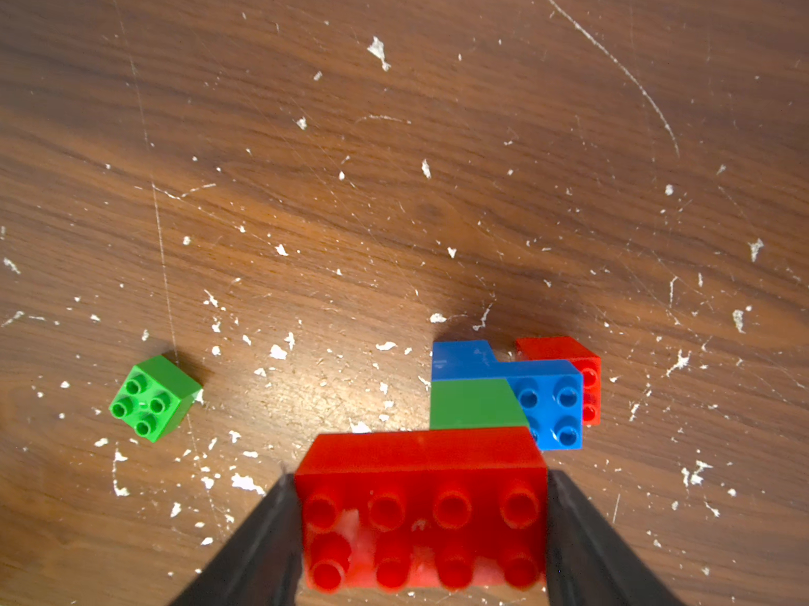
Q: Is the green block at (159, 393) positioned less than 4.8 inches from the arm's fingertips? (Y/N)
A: N
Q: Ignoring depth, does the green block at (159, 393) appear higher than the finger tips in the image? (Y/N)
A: Y
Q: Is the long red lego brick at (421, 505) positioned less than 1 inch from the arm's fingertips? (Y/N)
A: Y
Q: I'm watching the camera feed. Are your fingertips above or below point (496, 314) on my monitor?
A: below
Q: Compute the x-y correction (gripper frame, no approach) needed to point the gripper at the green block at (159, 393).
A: 5.7 inches left; 1.8 inches down
